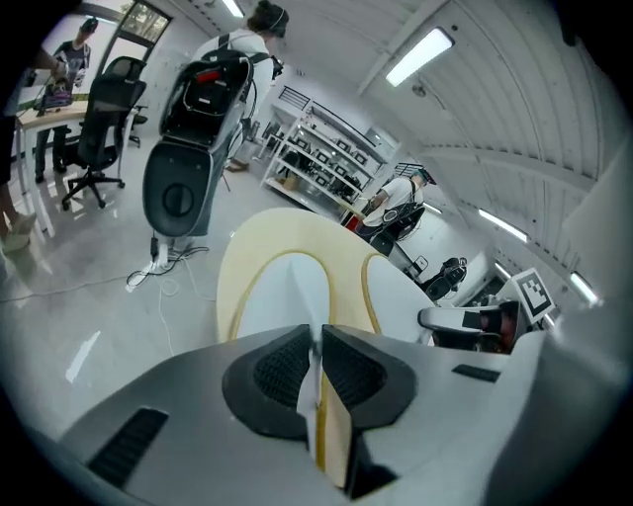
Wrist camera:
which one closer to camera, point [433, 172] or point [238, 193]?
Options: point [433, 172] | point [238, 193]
point [238, 193]
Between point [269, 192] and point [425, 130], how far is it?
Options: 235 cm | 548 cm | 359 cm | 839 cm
359 cm
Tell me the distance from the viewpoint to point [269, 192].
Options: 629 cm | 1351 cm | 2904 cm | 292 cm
292 cm
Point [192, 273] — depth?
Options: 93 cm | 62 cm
93 cm
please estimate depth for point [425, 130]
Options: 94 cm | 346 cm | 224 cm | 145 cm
224 cm
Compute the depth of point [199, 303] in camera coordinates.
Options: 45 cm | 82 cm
82 cm
